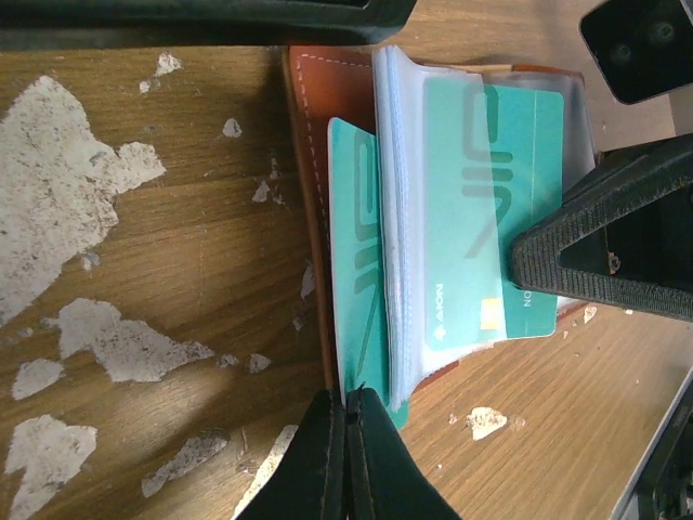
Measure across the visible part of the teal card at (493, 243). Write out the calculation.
Actual span ≈ 8.4 cm
Edge pixels: (493, 86), (493, 340)
Span in the image = 340 − 86 = 254 px
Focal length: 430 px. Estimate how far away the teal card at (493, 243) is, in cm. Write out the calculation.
Depth = focal length × actual span / span in the image = 430 × 8.4 / 254 = 14.2 cm
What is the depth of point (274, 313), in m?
0.107
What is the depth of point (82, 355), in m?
0.080
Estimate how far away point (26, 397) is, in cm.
7.4
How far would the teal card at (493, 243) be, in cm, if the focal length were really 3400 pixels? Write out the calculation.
Depth = focal length × actual span / span in the image = 3400 × 8.4 / 254 = 112.4 cm
